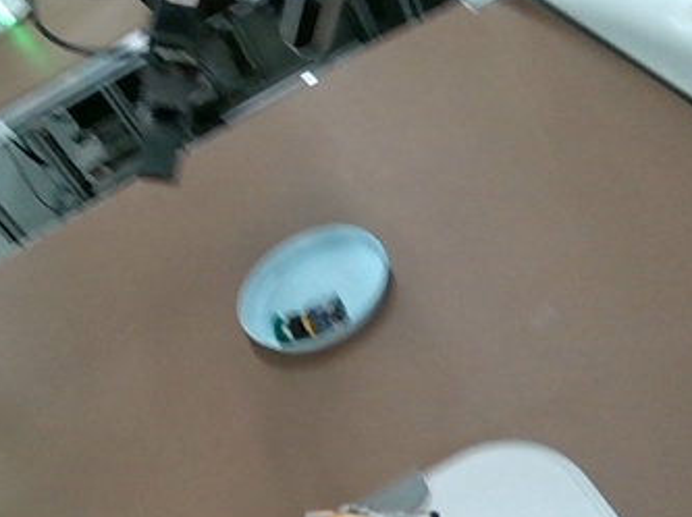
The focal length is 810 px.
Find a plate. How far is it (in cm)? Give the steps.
Position in the image: (318, 285)
Edge pixels: (248, 335), (381, 246)
Size in the image = √((381 − 248)² + (335 − 246)²) = 160 px
Real size ≈ 18.3 cm
Distance from the camera = focal length × real size / size in the image = 810 × 18.3 / 160 = 92.6 cm
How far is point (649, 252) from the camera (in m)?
0.786
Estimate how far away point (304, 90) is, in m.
1.301
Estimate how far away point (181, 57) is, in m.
0.488
